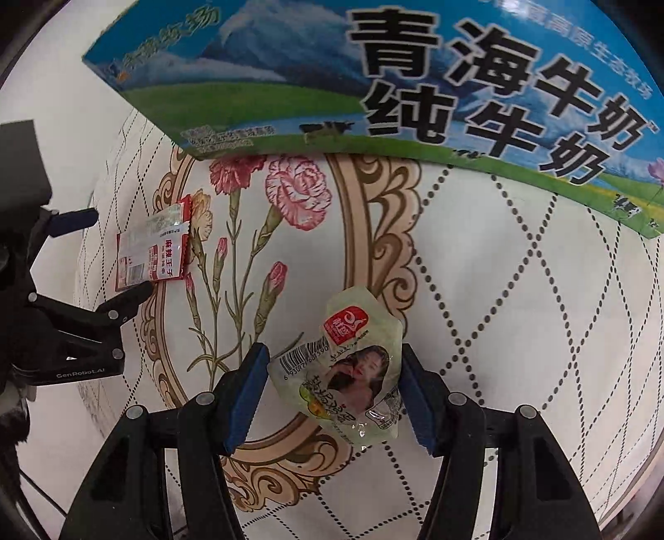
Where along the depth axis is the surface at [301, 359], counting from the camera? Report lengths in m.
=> 0.115
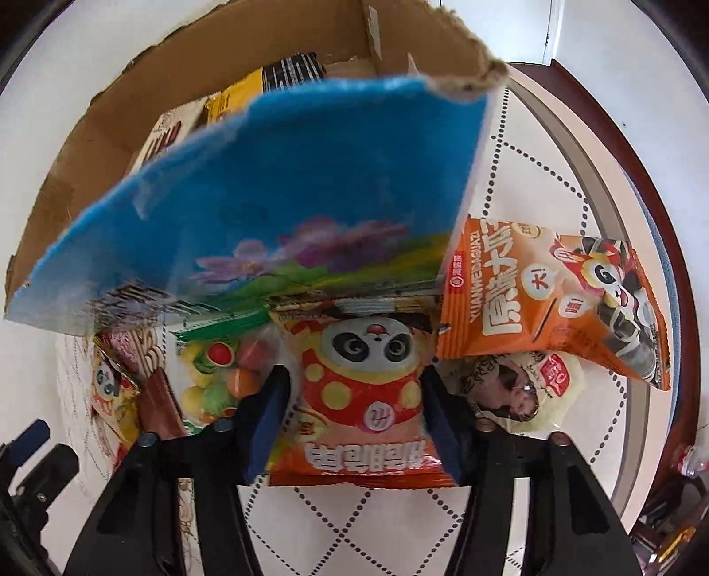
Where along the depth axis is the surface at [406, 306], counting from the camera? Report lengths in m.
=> 0.122
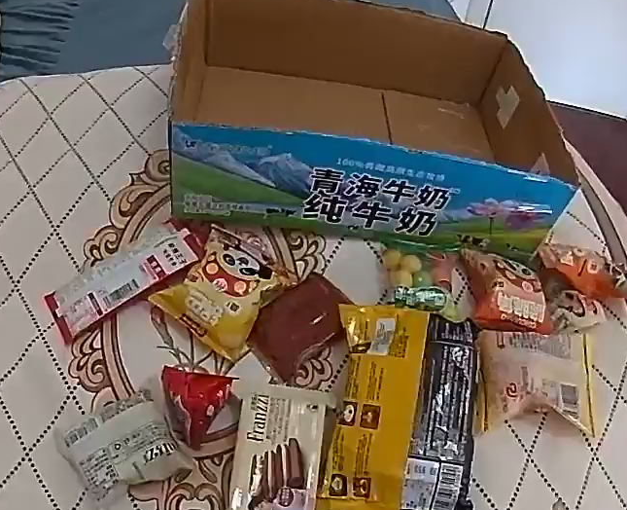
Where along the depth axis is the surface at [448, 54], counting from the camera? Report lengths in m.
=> 0.612
